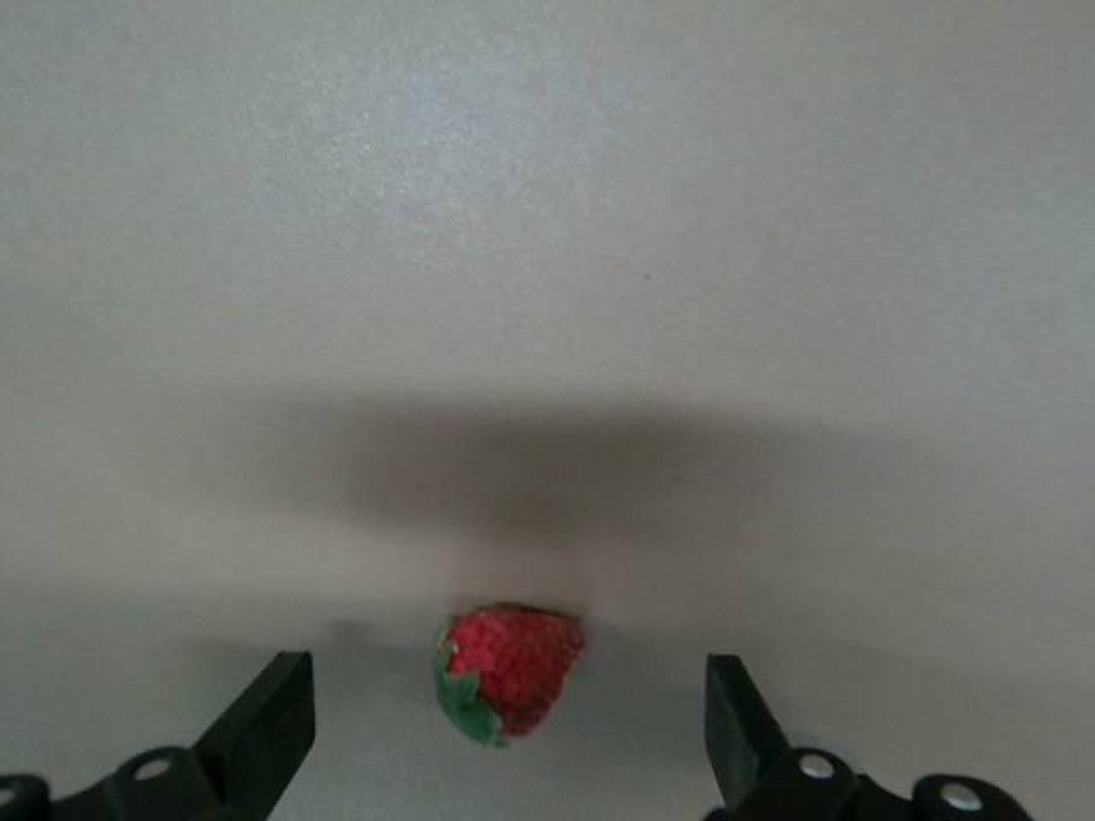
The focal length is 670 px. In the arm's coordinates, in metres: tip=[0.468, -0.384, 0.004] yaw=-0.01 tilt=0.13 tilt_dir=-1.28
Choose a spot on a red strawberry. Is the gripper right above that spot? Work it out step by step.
Red strawberry: at (503, 659)
Where the gripper would land: (511, 668)
Gap right in the picture ≈ -0.001 m
Gap up in the picture ≈ 0.010 m
Picture right, in the arm's axes = (cos(yaw), sin(yaw)) = (cos(-0.01), sin(-0.01)) = (1.000, -0.010)
Picture up, in the arm's axes = (-sin(yaw), cos(yaw)) = (0.010, 1.000)
Move = gap right × picture right + gap up × picture up = -0.001 × (1.000, -0.010) + 0.010 × (0.010, 1.000) = (-0.001, 0.010) m
Goal = tip + move = (0.468, -0.384) + (-0.001, 0.010) = (0.467, -0.374) m
Distance to move = √((-0.001)² + 0.010²) = 0.010 m
Lined up (within 0.02 m)? 0.010 < 0.02, so yes
